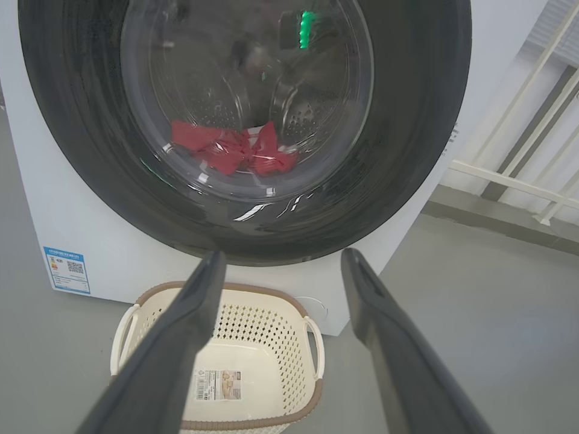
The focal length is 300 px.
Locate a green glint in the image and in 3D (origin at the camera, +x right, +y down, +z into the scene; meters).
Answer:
(306, 28), at (0.020, -0.229, 0.348)

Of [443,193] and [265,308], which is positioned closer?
[265,308]

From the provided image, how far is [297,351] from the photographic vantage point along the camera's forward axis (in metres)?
0.498

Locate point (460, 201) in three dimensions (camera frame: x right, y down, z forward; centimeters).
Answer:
(78.8, -7.0, 136.6)

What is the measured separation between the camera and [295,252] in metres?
0.429

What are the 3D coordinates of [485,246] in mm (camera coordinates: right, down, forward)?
(797, 123, 1207)

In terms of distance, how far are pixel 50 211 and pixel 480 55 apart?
0.625m

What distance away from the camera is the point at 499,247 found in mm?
1245

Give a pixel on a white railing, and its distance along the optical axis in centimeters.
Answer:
(560, 198), 141.5 centimeters

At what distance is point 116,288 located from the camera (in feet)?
1.755

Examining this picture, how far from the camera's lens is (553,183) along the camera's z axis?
55.44 inches

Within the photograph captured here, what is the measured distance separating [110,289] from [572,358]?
1191mm

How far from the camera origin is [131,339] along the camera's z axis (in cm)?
41.1

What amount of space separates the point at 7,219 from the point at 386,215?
32.65 inches

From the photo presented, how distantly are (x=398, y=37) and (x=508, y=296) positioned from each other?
1.013 meters

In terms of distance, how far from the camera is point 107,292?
21.34 inches

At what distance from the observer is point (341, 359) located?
620 millimetres

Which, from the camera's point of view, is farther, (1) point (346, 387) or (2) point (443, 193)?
(2) point (443, 193)

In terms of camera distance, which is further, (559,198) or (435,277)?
(559,198)
